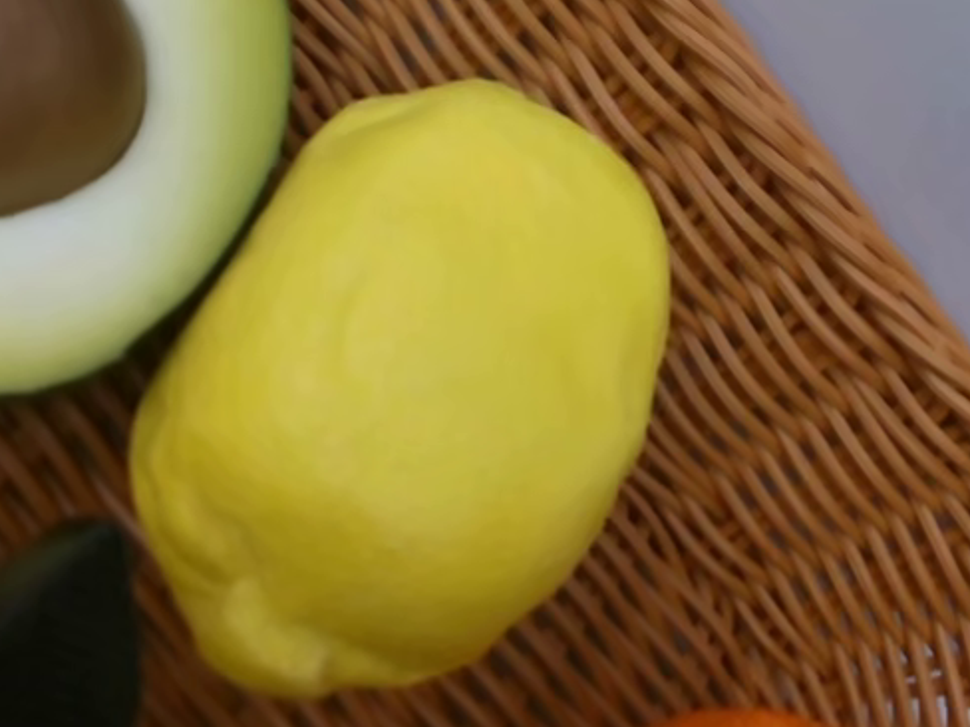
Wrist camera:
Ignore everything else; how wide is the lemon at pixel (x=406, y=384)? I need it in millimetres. Probably around 55 millimetres.
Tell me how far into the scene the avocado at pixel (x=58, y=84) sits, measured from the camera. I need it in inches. Depth: 5.3 inches.
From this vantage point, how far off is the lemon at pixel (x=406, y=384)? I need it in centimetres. About 13.3 centimetres.
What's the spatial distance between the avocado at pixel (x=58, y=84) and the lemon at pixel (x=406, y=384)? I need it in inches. They're about 2.0 inches apart.
